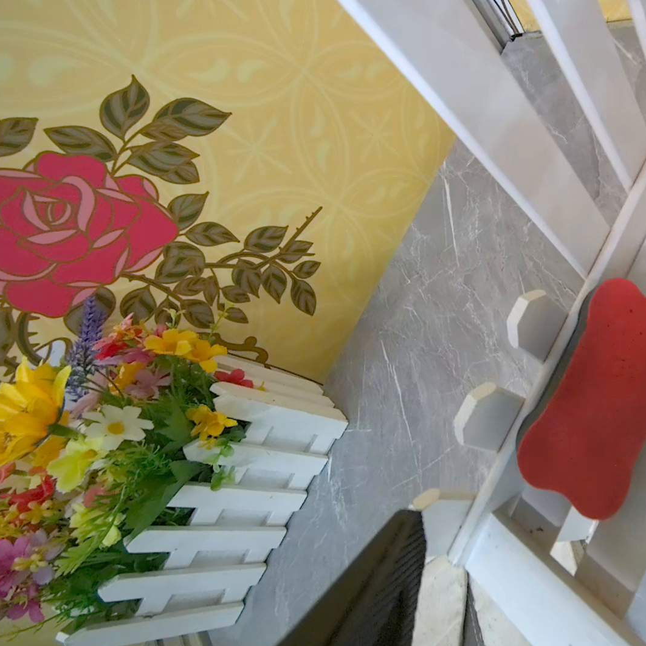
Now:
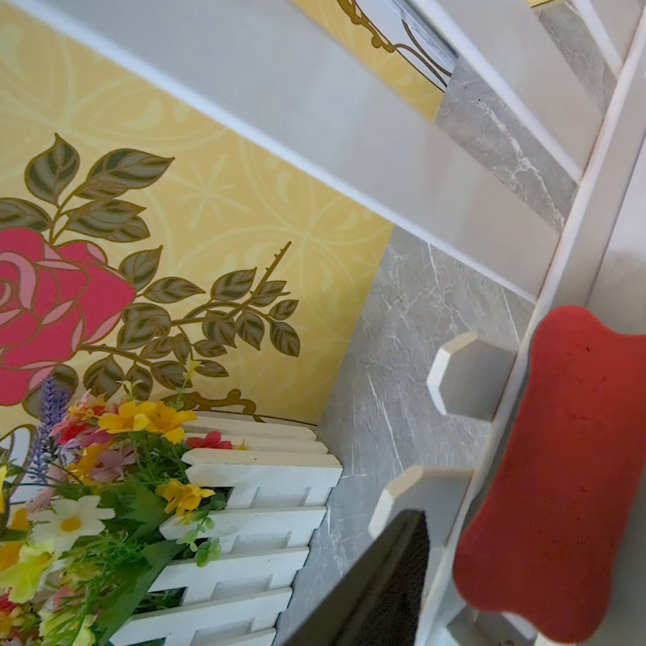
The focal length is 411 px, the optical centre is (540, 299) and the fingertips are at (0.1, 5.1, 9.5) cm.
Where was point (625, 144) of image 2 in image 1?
out of view
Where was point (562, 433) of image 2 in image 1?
[606, 368]
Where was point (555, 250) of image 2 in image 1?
[605, 239]
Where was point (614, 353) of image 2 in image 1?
out of view
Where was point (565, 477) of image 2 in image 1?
[606, 401]
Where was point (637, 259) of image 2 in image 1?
out of view
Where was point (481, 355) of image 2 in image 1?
[546, 307]
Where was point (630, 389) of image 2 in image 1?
out of view
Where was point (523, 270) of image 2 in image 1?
[583, 249]
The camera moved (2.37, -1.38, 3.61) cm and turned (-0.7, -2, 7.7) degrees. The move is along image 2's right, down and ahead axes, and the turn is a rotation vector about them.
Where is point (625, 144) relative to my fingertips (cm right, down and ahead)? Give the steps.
Match in image 1: out of view, so can't triangulate
Depth by eye ≈ 13.8 cm
Right of the camera ≈ 2.9 cm
Down from the camera ≈ -4.8 cm
Offset = (right, down, depth) − fingertips = (2.9, -4.8, 13.8) − (0.1, 5.1, 9.5) = (2.8, -9.9, 4.3) cm
Between the fingers? no
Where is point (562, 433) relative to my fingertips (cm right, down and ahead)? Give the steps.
Match in image 1: (606, 368)
Lens distortion: small
Corrected for the turn = (606, 368) rotated by (0.7, 2, -7.7) degrees = (629, 353)
Disparity in y = 353 − 433 = -80 px
Pixels from centre = 353 − 299 = 54 px
Depth = (focal length × move down − pixels from centre × move ahead) ÷ disparity = (411 × (-1.38) − 54 × 3.61) ÷ (-80) = (-567.18 − 194.94) ÷ (-80) = -762.12 ÷ (-80) = 9.5 cm
Right of the camera ≈ 0.5 cm
Down from the camera ≈ 2.9 cm
Offset = (right, down, depth) − fingertips = (0.5, 2.9, 9.5) − (0.1, 5.1, 9.5) = (0.4, -2.2, 0.0) cm
Between the fingers? no
